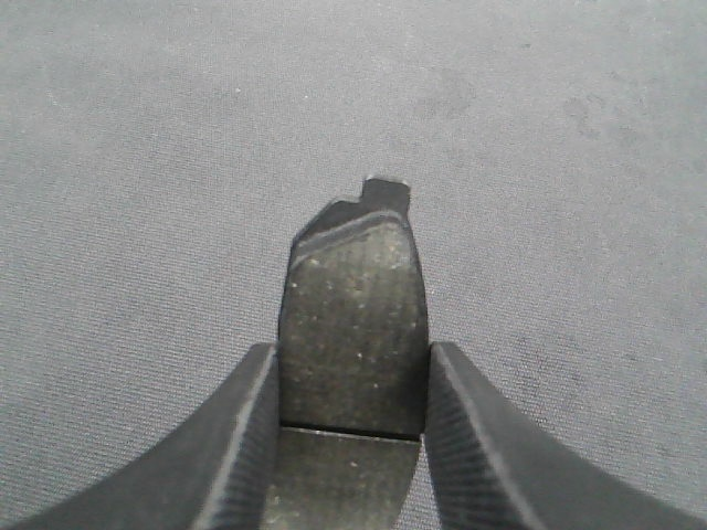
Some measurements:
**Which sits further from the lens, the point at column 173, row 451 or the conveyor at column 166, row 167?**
The conveyor at column 166, row 167

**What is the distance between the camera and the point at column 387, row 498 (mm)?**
~124 millimeters

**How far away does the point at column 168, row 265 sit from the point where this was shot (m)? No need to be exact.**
~0.36 meters

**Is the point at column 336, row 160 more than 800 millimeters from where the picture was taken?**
No

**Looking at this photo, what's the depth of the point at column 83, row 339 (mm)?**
~328 millimeters

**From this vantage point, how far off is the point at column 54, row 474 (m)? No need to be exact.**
~0.29 meters

